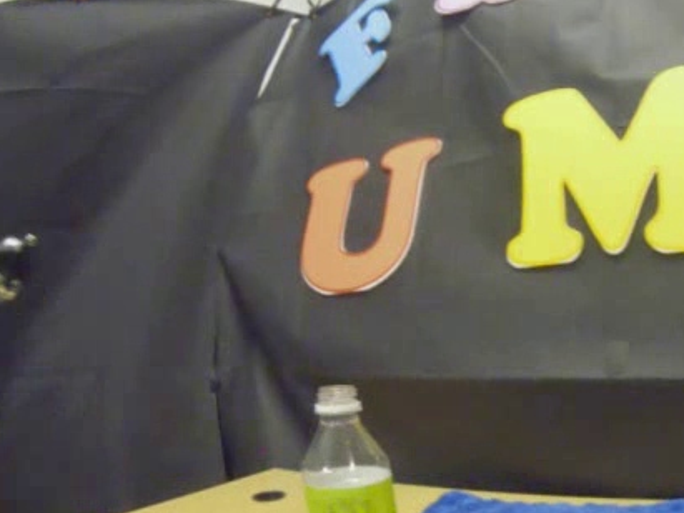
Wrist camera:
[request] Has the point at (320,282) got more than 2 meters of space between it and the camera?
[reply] No
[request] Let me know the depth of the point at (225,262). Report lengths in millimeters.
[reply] 1236 millimeters
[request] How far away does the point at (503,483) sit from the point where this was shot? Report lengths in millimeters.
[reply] 662 millimeters
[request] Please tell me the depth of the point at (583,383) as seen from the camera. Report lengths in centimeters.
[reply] 60.2 centimeters
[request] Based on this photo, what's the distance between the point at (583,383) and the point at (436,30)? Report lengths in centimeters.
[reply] 86.9 centimeters
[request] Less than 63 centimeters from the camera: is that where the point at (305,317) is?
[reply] No
